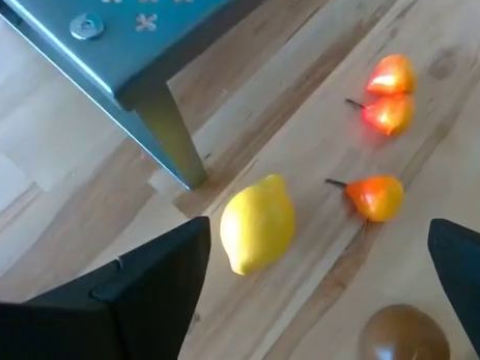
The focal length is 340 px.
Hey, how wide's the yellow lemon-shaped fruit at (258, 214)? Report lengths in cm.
Around 4.5 cm.

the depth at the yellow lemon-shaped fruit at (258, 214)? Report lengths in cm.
Around 18.8 cm.

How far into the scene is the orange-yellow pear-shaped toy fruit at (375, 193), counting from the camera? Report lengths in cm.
Around 21.0 cm.

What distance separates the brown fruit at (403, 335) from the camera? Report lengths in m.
Around 0.187 m.

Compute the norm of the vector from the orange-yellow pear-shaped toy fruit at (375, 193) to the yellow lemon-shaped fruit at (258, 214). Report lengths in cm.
Around 7.6 cm.

